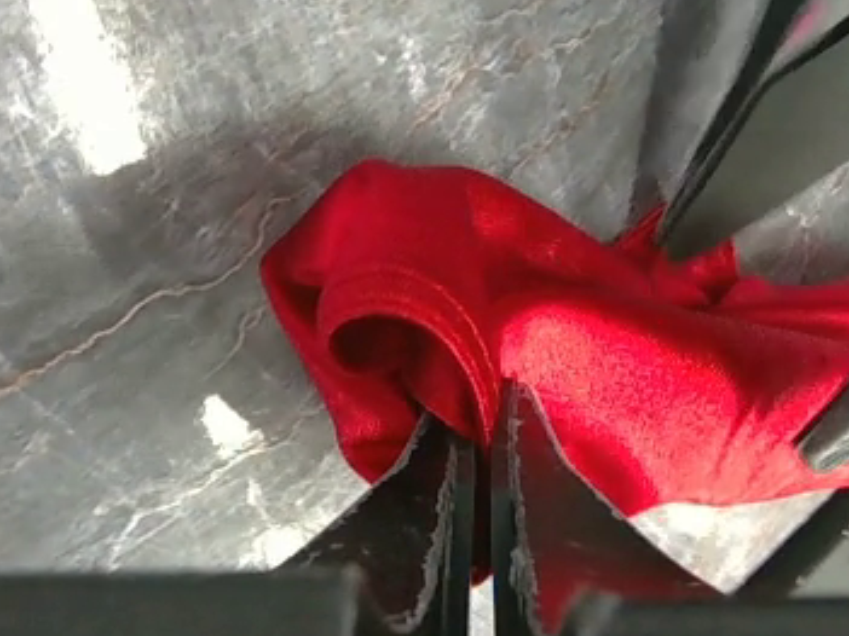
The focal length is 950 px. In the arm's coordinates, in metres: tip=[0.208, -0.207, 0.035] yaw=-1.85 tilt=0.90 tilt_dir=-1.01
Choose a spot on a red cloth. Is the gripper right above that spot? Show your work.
Red cloth: pixel (426, 286)
Where the gripper would land: (383, 361)
Error right in the image ~ -0.014 m (as if seen from straight overhead; perspective puts the point's pixel right of the landing spot)
Error up in the image ~ 0.023 m
Image right, in the arm's axes = (cos(yaw), sin(yaw)) = (cos(-1.85), sin(-1.85)) = (-0.276, -0.961)
Image up, in the arm's axes = (-sin(yaw), cos(yaw)) = (0.961, -0.276)
Move = error right * image right + error up * image up = -0.014 * (-0.276, -0.961) + 0.023 * (0.961, -0.276) = (0.026, 0.007) m
New position = tip + move = (0.208, -0.207) + (0.026, 0.007) = (0.234, -0.200) m
Length of the move = sqrt(0.026**2 + 0.007**2) = 0.027 m
Lined up (within 0.02 m)? 0.027 >= 0.02, so no
